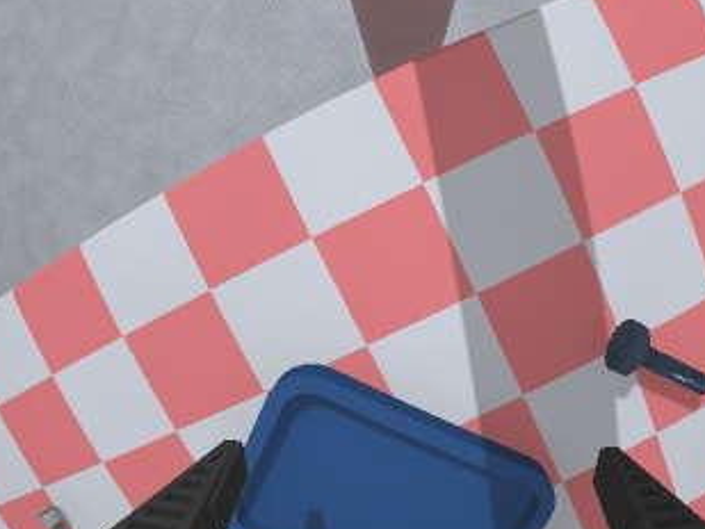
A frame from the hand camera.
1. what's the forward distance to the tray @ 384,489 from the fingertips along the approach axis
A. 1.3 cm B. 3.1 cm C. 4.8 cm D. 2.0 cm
C.
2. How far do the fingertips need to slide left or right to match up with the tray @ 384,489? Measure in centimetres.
Left: 1.4 cm
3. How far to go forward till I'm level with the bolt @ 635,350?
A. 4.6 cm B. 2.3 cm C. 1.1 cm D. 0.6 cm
A.
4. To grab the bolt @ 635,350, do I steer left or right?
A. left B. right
B.
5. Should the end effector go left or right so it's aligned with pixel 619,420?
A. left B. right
B.
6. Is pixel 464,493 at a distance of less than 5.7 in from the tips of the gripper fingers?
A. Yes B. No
A.
